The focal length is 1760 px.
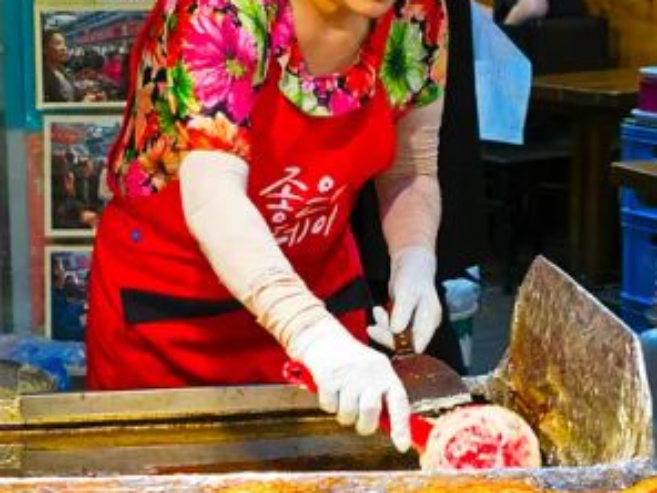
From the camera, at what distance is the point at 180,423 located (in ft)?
10.1

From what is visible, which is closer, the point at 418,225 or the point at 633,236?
the point at 418,225

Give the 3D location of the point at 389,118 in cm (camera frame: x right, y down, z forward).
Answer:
(12, -25, 345)

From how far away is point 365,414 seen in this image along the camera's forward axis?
269 centimetres

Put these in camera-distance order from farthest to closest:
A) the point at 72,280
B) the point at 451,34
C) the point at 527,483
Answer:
1. the point at 72,280
2. the point at 451,34
3. the point at 527,483

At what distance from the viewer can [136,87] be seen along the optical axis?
3.42m

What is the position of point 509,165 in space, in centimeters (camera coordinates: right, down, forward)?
(90, -41, 894)

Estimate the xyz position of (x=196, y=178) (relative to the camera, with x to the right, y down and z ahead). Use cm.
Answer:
(-22, -12, 300)

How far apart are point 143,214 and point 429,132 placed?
60 cm

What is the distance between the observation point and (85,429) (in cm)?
306

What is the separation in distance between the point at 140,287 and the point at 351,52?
63 cm

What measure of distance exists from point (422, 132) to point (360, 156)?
20cm

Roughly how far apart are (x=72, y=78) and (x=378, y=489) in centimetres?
260

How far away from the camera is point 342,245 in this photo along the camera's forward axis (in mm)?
3629

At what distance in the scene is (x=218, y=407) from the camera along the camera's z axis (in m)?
3.09

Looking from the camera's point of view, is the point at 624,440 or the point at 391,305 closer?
the point at 624,440

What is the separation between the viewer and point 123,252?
3.52 metres

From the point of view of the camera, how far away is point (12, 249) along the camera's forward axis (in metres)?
5.09

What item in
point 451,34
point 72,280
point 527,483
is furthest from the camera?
point 72,280

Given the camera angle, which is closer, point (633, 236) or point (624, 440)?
point (624, 440)

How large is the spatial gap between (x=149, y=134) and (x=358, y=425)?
2.98 ft

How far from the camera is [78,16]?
4.89m

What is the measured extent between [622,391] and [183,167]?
33.1 inches
